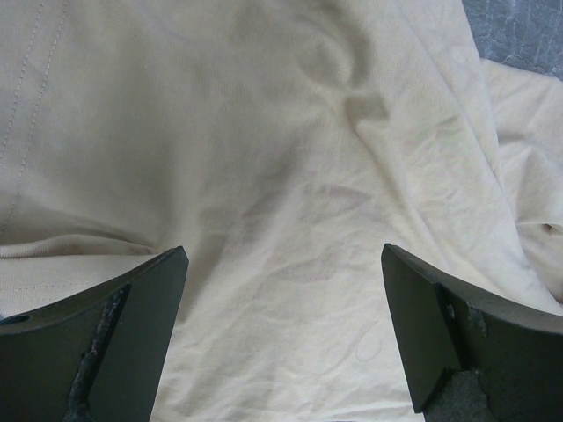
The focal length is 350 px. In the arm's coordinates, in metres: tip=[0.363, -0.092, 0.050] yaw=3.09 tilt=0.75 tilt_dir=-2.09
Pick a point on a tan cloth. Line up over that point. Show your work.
Tan cloth: pixel (281, 176)
Going straight down, the gripper lands at: (255, 232)
Gap right in the image ≈ 0.015 m
Gap up in the image ≈ 0.029 m
Image right, in the arm's axes = (cos(yaw), sin(yaw)) = (cos(3.09), sin(3.09)) = (-0.999, 0.052)
Image up, in the arm's axes = (-sin(yaw), cos(yaw)) = (-0.052, -0.999)
Move = gap right × image right + gap up × image up = 0.015 × (-0.999, 0.052) + 0.029 × (-0.052, -0.999) = (-0.016, -0.028) m
Target = tip + move = (0.363, -0.092) + (-0.016, -0.028) = (0.347, -0.120) m
Length of the move = √((-0.016)² + (-0.028)²) = 0.032 m
Lined up to begin with (within 0.02 m)? 0.032 ≥ 0.02, so no
